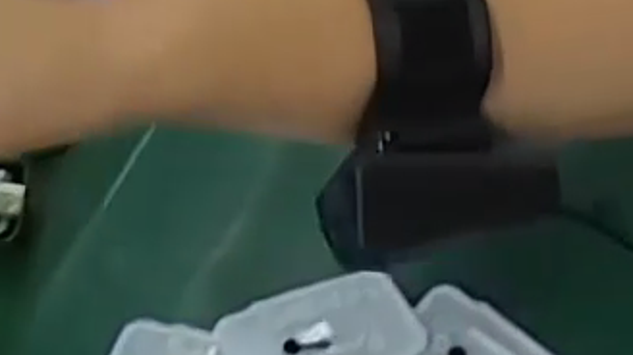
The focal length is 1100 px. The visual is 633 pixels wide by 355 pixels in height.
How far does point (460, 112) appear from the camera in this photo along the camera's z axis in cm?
33.8

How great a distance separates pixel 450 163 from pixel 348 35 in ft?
0.161

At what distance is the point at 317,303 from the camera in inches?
16.01

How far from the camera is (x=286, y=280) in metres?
0.421

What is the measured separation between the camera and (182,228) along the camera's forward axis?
1.396 feet

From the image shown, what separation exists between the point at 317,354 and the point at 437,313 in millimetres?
50

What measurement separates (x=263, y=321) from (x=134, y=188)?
72mm

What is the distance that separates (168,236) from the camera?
427 millimetres

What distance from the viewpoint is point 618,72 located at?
0.327 m

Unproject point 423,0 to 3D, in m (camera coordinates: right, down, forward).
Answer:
(0.031, -0.051, 0.314)

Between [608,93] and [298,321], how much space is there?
141mm

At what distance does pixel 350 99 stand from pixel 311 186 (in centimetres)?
10.1

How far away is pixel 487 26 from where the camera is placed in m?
0.320

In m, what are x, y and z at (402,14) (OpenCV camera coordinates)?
(0.025, -0.047, 0.313)

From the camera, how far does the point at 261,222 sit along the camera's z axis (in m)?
0.421

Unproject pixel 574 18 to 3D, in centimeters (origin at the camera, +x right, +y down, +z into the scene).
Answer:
(7.8, -4.8, 32.4)

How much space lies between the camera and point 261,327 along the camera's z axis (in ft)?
1.322
